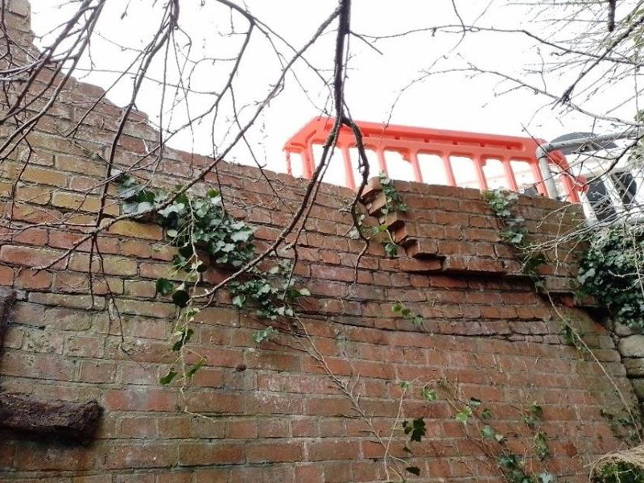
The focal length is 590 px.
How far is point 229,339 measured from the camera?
2298mm

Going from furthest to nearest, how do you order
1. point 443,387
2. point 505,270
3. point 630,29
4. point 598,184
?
1. point 598,184
2. point 505,270
3. point 443,387
4. point 630,29

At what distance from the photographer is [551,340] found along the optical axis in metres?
3.12

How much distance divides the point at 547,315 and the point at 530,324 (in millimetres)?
156

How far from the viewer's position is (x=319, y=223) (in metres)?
2.82

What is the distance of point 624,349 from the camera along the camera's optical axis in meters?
3.32

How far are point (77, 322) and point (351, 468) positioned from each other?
1.14 metres

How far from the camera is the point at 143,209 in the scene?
2316 mm

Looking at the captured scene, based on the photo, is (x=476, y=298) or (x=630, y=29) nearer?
(x=630, y=29)

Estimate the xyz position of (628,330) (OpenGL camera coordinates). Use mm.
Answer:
(1756, -510, -3341)

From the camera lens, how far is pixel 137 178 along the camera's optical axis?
2.41 m

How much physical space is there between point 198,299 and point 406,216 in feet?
3.97

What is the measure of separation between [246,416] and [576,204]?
97.8 inches

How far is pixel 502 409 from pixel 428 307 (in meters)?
0.58

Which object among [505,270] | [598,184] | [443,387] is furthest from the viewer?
[598,184]

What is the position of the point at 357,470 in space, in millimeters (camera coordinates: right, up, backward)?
(134, -876, -2245)

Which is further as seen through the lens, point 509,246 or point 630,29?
point 509,246

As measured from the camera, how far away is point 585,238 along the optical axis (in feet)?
11.3

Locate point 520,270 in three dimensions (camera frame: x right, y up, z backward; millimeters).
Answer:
(1081, -155, -3181)

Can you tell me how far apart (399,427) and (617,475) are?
1.03 meters

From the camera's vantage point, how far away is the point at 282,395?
2274mm

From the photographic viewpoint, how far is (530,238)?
334 centimetres

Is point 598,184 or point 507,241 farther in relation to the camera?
point 598,184
